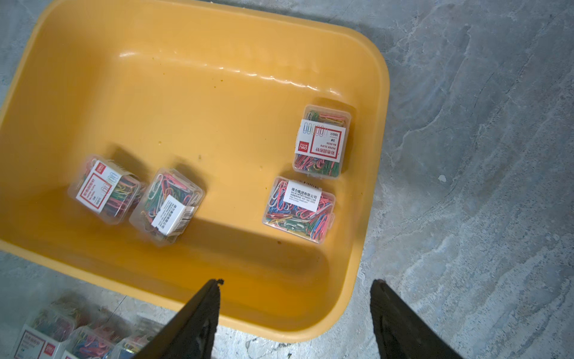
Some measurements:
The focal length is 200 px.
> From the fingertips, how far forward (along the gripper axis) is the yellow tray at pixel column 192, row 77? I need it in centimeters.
That'd be 22.0 centimeters.
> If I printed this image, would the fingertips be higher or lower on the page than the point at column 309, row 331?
In the image, the fingertips appear higher than the point at column 309, row 331.
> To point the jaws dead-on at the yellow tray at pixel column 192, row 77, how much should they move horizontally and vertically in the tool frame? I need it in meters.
You'd move 0.130 meters left and 0.079 meters up.
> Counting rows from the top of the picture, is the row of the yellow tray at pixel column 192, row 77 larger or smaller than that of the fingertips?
The row number is smaller for the yellow tray at pixel column 192, row 77.
